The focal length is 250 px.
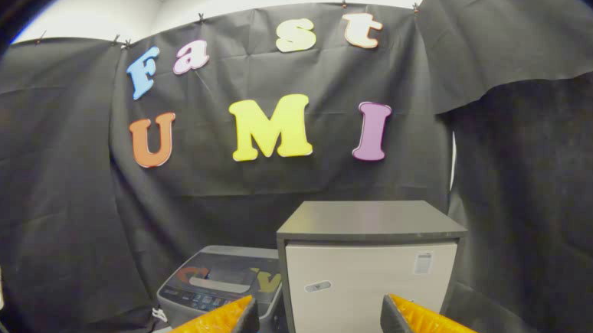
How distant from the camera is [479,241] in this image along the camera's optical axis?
68.7 centimetres

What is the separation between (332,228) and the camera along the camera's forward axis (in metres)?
0.453

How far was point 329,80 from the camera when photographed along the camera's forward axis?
3.298ft

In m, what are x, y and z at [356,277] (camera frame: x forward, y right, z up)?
(0.417, 0.113, -0.242)

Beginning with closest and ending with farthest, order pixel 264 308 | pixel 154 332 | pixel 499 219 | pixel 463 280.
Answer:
pixel 264 308, pixel 499 219, pixel 463 280, pixel 154 332

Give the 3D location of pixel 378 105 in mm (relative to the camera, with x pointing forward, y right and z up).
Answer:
(994, 339, 313)

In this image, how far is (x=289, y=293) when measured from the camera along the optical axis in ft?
1.472

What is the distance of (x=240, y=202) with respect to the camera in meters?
1.132

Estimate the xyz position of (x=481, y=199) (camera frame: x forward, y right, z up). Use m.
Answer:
(0.700, 0.663, -0.109)

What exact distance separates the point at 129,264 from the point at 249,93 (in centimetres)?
129.6

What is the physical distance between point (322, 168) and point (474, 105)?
2.270 ft

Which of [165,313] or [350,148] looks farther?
[350,148]

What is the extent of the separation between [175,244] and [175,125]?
29.07 inches

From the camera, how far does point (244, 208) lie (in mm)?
1131

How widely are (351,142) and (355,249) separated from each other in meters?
0.685

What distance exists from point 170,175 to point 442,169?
130.6cm

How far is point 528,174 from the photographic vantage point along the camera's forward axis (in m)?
0.458

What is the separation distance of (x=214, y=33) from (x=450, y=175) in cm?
141.4

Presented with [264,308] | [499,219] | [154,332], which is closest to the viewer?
[264,308]

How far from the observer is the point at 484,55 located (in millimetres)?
471

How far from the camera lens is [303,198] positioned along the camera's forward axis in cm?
107.7

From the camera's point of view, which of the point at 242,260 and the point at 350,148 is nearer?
the point at 242,260

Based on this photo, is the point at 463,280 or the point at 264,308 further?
the point at 463,280
